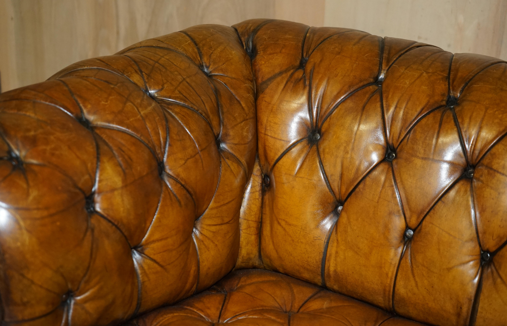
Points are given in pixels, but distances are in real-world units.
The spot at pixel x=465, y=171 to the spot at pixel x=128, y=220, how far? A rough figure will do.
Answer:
roughly 20 in
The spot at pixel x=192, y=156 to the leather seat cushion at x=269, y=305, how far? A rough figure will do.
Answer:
roughly 10 in
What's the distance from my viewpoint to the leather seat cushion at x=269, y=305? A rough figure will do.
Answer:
roughly 39 in
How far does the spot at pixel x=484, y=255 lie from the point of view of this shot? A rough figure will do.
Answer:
roughly 37 in
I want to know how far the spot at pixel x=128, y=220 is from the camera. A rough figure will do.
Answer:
roughly 36 in
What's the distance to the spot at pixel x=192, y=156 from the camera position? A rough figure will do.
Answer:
roughly 39 in
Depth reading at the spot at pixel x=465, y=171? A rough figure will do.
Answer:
roughly 37 in
